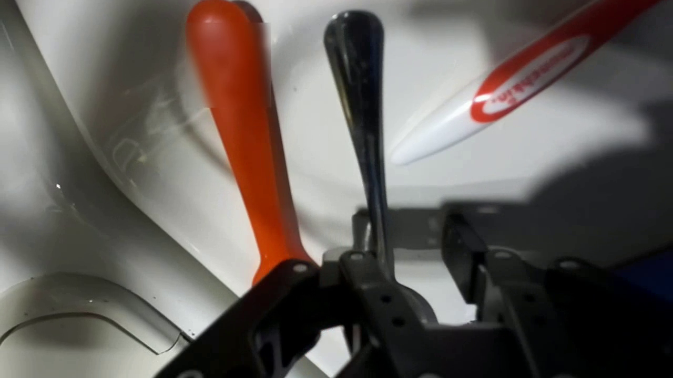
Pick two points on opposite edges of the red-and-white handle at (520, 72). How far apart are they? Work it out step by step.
Physical size ≈ 1.5 cm
Edge pixels: (509, 56), (535, 94)
Size in pixels = √((535 - 509)² + (94 - 56)²) = 46 px
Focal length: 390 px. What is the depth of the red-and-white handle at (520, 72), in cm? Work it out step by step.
Distance from the camera = focal length × physical size / size in pixels = 390 × 1.5 / 46 = 12.7 cm
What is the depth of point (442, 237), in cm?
17.5
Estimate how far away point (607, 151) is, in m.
0.15
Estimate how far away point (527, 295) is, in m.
0.10
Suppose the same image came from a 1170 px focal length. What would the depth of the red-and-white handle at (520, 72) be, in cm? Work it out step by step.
Distance from the camera = focal length × physical size / size in pixels = 1170 × 1.5 / 46 = 38.2 cm
